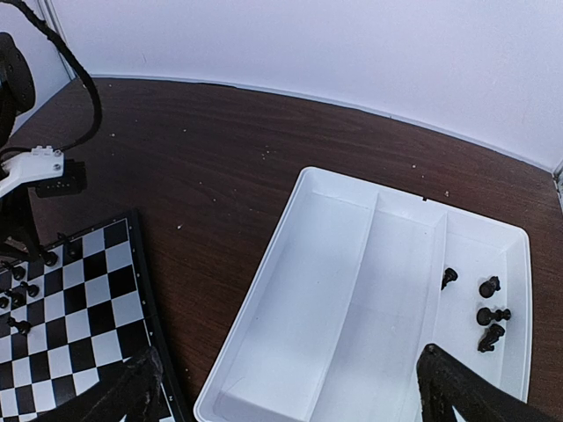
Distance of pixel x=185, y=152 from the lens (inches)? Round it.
Around 16 inches
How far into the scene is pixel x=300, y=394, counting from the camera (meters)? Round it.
Around 0.22 meters
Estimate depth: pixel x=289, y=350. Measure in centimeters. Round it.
Around 25 centimeters
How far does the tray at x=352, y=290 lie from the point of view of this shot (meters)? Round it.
Around 0.28 meters
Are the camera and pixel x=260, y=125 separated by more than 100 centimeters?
No
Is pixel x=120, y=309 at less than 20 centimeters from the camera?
No
